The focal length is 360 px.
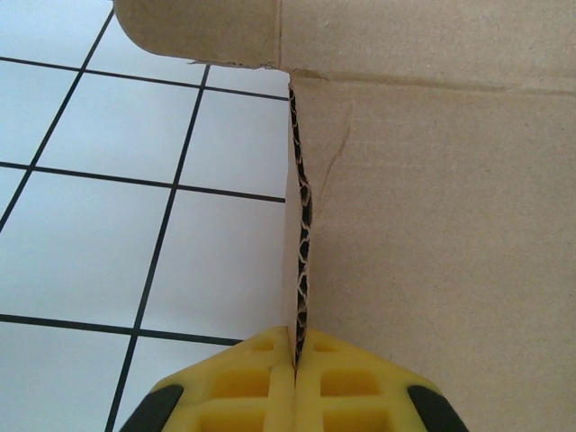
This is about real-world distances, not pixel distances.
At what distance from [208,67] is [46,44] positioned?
0.454ft

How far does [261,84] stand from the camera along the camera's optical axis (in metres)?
0.308

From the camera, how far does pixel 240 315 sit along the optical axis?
21.5 centimetres

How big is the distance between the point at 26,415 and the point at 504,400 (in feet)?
0.722

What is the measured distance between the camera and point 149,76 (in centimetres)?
29.8

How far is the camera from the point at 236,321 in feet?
0.698

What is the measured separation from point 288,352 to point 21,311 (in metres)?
0.199

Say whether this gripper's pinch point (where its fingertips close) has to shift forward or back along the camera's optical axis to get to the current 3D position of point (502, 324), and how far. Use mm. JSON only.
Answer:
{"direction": "forward", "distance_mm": 30}

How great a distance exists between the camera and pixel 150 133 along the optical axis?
27.1 cm

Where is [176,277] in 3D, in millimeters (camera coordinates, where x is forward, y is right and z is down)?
(221, -68, 37)

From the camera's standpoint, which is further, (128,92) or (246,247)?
(128,92)

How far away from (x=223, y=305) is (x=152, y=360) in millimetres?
49

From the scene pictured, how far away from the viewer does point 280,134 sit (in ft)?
0.932

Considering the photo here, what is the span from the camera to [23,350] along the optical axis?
193mm

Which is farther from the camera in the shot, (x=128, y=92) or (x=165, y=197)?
(x=128, y=92)

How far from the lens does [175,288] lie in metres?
0.218

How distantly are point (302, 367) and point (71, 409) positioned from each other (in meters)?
0.175

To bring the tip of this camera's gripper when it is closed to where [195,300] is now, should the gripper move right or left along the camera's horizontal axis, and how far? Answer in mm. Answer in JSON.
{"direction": "left", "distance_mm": 56}

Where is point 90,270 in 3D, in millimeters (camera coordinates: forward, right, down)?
(217, -120, 32)

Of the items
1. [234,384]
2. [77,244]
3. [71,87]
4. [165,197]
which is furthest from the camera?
[71,87]

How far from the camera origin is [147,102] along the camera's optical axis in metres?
0.284

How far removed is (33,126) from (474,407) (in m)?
0.319

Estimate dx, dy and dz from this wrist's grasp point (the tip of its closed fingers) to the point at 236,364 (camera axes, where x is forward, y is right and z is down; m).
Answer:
(-0.022, -0.012, -0.004)

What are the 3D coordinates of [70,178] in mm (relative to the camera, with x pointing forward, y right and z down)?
(245, -150, -27)

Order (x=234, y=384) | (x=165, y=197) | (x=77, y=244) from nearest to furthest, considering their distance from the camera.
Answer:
1. (x=234, y=384)
2. (x=77, y=244)
3. (x=165, y=197)

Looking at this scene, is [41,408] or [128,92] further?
[128,92]

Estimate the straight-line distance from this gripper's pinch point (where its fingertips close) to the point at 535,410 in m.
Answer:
0.104
